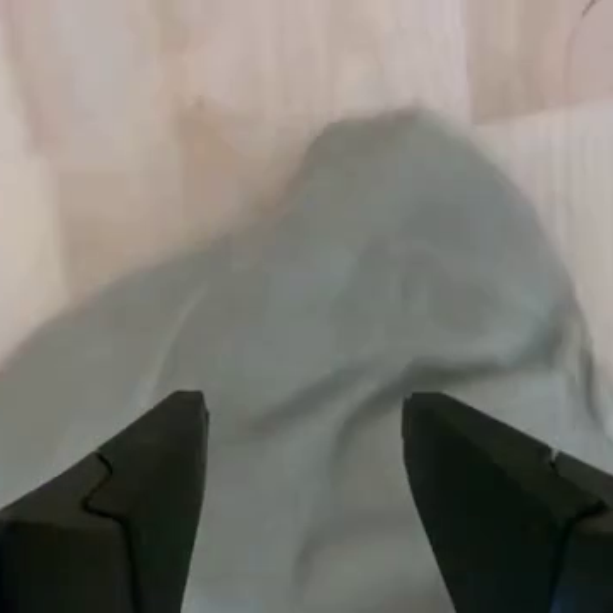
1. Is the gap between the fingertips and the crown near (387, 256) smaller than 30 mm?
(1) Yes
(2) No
(2)
